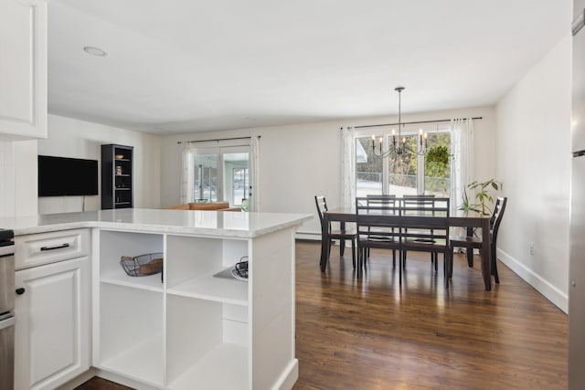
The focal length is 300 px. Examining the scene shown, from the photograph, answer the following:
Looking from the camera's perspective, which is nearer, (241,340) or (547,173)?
(241,340)

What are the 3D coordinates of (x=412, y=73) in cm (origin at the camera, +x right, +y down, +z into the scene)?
(139, -141, 346)

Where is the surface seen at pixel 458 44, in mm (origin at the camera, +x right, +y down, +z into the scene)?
(1530, -1391, 2762)

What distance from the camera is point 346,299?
9.57ft

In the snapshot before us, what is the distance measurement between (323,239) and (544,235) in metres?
2.37

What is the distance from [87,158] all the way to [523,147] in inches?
289

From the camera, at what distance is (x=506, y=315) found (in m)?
2.52

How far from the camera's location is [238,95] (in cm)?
431

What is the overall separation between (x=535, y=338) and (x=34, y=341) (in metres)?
3.04

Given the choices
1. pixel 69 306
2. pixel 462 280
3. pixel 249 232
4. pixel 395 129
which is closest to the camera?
pixel 249 232

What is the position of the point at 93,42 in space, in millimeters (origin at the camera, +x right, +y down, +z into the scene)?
(-1813, -1392, 2730)

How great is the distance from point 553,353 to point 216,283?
2.19 metres

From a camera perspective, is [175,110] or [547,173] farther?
[175,110]

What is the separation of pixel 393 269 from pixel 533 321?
1.64 m

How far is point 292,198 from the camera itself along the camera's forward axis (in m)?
6.34

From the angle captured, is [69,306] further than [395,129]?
No

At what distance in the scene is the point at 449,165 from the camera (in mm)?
5188

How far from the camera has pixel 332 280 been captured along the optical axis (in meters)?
3.49

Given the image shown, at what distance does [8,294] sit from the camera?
1.21m

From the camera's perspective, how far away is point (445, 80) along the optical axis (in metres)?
3.71

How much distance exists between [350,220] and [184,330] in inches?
104

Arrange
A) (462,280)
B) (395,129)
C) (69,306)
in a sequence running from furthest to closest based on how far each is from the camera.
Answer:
(395,129) > (462,280) > (69,306)

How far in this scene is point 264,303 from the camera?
1.38m
